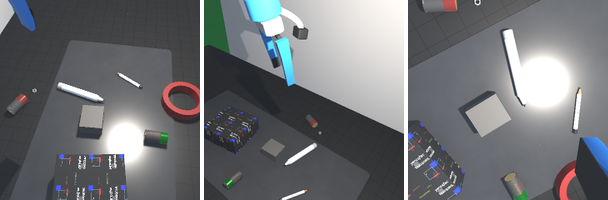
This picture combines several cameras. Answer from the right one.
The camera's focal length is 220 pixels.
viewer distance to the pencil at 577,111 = 40.4 cm
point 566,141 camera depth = 41.9 cm
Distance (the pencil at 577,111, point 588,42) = 12.6 cm
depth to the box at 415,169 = 33.3 cm
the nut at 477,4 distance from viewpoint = 36.3 cm
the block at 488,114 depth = 36.5 cm
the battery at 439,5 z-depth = 34.0 cm
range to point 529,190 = 42.7 cm
